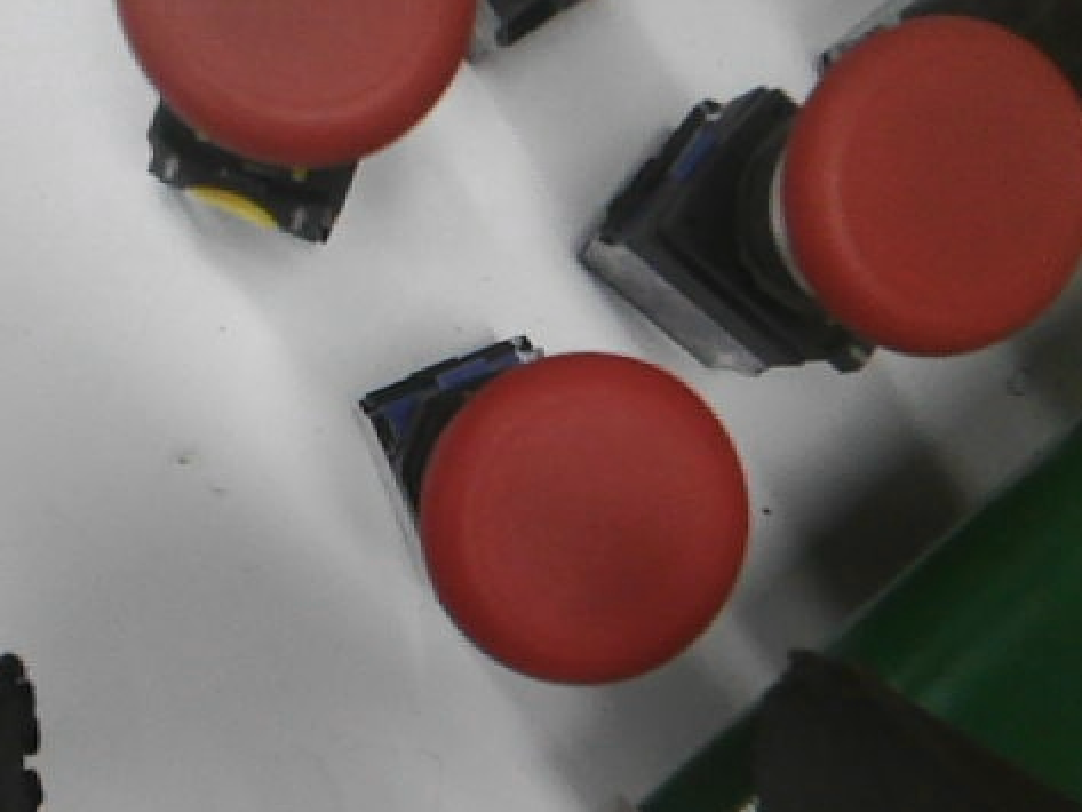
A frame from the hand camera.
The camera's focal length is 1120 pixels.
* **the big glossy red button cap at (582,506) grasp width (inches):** 1.5
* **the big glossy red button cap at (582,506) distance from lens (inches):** 5.0
